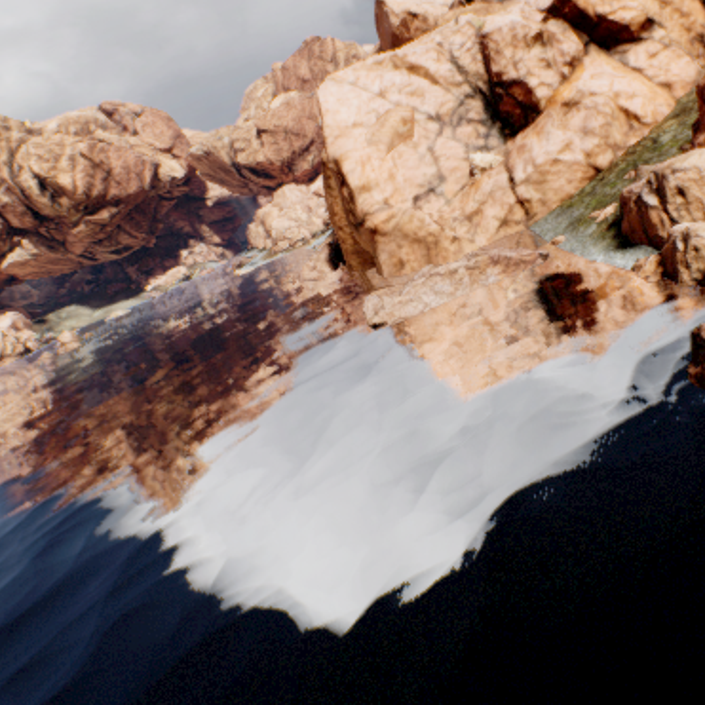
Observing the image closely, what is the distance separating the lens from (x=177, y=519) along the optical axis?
2757cm

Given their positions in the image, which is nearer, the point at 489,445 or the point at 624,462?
the point at 624,462

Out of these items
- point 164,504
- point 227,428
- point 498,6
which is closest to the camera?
point 164,504

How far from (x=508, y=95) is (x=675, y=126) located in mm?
18337

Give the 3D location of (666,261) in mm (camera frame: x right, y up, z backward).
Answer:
(15217, 4380, -27233)

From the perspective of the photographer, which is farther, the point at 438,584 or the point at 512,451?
the point at 512,451

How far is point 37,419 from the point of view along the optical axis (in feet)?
204

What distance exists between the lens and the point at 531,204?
49607mm

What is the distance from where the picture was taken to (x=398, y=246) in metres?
53.6

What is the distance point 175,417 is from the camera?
4235 cm

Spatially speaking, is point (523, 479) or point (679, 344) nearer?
point (523, 479)

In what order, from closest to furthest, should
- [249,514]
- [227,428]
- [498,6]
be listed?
1. [249,514]
2. [227,428]
3. [498,6]

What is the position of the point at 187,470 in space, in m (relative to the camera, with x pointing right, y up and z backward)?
(-7.81, -5.60, -32.38)

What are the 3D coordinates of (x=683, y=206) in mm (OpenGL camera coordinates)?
(16794, 7379, -28114)

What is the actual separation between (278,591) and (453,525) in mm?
5576

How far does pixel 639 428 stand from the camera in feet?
59.4

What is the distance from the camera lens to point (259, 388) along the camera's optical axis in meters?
40.2

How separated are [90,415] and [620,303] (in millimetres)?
43220

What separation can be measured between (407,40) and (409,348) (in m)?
50.1

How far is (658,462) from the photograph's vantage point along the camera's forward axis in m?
16.3

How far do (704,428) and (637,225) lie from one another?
18.3m

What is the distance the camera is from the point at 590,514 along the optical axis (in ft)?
52.3

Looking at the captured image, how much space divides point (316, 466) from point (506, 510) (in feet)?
33.6
